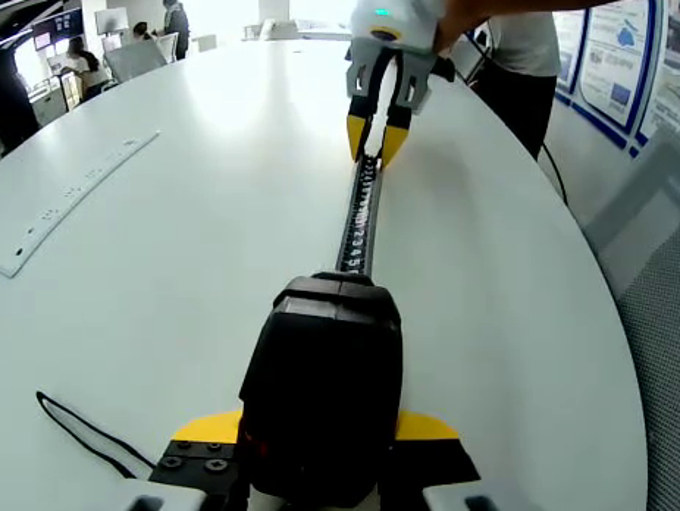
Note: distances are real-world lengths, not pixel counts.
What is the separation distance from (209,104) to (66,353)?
1.584 feet

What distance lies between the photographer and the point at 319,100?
0.500 meters

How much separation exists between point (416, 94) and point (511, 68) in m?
0.927

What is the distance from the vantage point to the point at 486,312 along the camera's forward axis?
0.193 m

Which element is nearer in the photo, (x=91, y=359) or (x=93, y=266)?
(x=91, y=359)

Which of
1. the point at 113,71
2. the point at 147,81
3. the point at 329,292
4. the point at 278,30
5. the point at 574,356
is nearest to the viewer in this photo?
the point at 329,292

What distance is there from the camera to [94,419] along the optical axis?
11.3cm

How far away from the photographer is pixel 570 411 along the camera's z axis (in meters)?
0.138

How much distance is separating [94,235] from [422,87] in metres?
0.336

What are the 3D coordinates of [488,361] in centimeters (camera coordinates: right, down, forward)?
(9.1, 6.3, 16.5)

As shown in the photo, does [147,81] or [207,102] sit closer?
[207,102]

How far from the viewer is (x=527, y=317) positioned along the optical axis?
191 millimetres

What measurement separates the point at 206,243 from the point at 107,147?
0.332 metres

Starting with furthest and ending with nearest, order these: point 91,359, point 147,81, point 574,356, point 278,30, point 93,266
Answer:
point 278,30 > point 147,81 > point 93,266 > point 574,356 > point 91,359

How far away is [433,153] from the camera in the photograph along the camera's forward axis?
1.203ft

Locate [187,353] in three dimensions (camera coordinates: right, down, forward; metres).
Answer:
(-0.086, 0.054, 0.154)

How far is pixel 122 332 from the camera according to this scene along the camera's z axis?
156 millimetres

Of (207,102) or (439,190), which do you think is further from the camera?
(207,102)

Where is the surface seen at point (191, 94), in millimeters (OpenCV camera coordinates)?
(-312, -352, 548)

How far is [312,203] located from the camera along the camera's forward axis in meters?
0.264

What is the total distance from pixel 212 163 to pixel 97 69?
130.95 inches

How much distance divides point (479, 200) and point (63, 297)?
0.390 m

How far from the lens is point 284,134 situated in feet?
1.228
